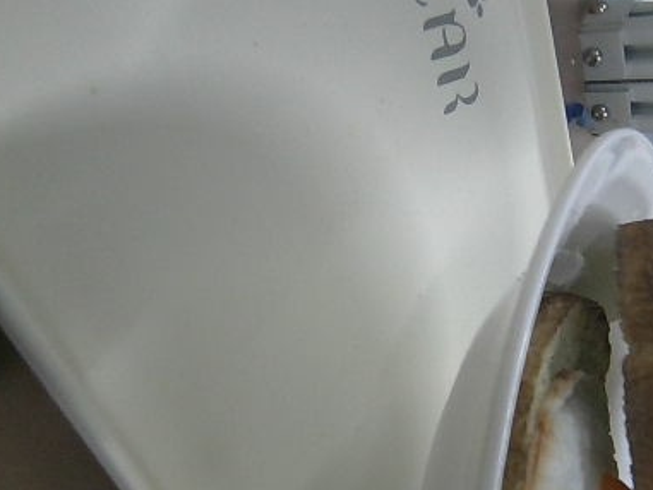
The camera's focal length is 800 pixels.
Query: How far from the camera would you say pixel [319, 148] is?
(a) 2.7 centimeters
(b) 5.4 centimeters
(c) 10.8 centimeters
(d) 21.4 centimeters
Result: (d)
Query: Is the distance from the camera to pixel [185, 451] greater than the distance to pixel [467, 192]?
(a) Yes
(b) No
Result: (b)
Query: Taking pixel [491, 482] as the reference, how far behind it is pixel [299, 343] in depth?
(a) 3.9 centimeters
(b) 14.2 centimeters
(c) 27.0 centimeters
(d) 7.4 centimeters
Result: (d)
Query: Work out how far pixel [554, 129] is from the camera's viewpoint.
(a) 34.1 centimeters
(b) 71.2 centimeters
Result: (a)
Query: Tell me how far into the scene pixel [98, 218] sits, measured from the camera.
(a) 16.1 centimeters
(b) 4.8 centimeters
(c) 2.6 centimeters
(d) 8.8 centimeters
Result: (a)
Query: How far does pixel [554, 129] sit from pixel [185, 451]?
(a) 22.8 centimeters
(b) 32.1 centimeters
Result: (a)
